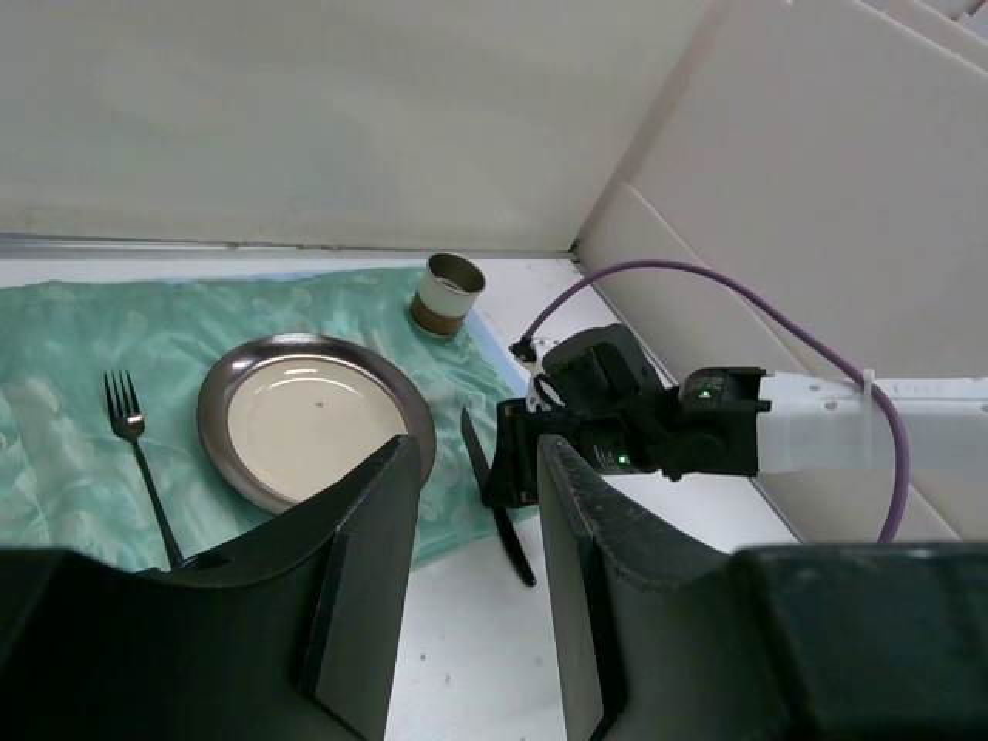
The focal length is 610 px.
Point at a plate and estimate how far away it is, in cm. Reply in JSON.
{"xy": [297, 408], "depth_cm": 58.0}
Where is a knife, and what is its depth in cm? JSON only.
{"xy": [505, 531], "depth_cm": 60.1}
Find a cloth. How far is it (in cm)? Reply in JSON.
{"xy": [73, 493], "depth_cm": 44.2}
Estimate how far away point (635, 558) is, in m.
0.073
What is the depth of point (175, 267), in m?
0.659
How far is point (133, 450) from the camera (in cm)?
49.1
